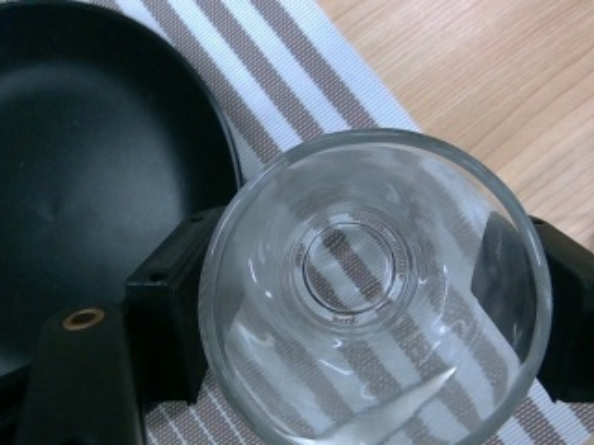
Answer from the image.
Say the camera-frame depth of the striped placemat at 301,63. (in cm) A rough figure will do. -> From the viewpoint of this photo, the striped placemat at 301,63 is 21 cm away.
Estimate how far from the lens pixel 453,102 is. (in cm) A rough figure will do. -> Relative to the camera, pixel 453,102 sits at a depth of 19 cm.
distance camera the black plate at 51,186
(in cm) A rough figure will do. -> The black plate at 51,186 sits 22 cm from the camera.
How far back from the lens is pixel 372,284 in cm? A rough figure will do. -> The image puts pixel 372,284 at a depth of 18 cm.
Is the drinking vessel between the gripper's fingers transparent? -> Yes, it is transparent.
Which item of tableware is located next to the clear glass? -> A black plate is located next to the clear glass.
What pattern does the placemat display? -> The placemat displays a pattern of alternating light and brownish-grey stripes.
